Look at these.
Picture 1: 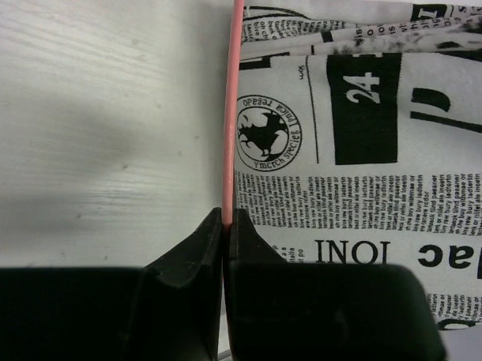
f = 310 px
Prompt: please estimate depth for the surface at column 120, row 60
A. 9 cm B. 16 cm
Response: B

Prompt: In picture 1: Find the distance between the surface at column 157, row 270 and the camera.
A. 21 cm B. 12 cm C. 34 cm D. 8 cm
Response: D

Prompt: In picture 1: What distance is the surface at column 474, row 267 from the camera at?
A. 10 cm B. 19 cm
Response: B

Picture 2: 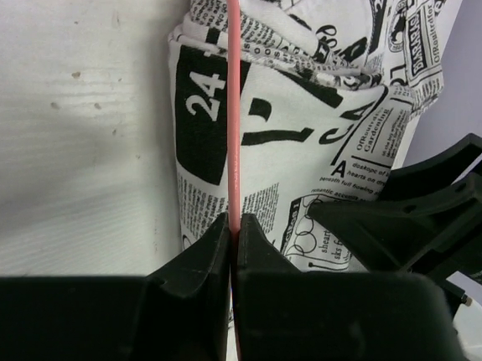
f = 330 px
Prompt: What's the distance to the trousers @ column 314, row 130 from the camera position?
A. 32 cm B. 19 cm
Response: B

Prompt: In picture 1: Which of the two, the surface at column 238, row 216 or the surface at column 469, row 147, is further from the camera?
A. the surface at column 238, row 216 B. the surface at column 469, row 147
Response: B

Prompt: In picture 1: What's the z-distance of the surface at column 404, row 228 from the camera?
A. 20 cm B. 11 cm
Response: A

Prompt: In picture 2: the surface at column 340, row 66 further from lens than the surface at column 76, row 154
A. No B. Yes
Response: B

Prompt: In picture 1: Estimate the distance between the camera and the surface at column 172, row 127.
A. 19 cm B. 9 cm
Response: A

